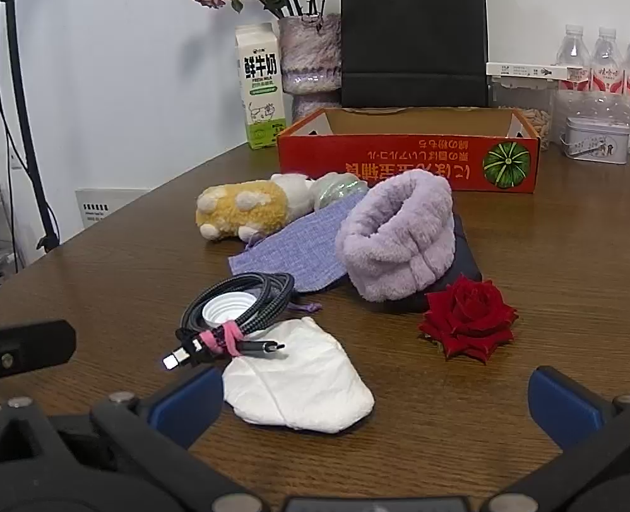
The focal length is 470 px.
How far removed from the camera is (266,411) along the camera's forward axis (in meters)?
0.242

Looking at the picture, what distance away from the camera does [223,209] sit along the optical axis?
45.8 centimetres

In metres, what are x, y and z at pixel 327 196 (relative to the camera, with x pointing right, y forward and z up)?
(0.011, 0.452, 0.057)

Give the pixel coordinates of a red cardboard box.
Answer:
(408, 161)

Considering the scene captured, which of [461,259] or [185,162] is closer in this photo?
[461,259]

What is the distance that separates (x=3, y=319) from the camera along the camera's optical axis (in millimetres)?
385

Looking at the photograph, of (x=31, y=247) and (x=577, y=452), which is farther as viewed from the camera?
(x=31, y=247)

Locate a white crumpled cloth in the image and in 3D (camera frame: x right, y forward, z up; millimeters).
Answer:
(298, 381), at (-10, 260, -71)

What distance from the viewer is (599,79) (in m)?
0.655

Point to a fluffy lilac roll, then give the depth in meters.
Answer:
(399, 233), 0.292 meters

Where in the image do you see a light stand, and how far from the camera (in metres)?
[16,55], 0.771 metres

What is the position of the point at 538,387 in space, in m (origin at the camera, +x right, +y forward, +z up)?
(0.061, 0.116, -0.037)

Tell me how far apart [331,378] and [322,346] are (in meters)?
0.032

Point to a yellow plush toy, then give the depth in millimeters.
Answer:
[241, 208], 438 millimeters

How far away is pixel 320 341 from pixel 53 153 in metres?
1.463

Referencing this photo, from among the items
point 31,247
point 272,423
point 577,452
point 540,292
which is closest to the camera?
point 577,452

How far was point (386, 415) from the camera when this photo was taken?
24.5 centimetres

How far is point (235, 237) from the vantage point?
0.487m

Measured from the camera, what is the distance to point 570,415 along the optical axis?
0.094 meters

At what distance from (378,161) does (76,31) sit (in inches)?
43.94

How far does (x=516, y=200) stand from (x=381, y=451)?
0.393 meters

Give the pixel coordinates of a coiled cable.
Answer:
[244,309]

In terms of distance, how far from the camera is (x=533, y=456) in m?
0.200
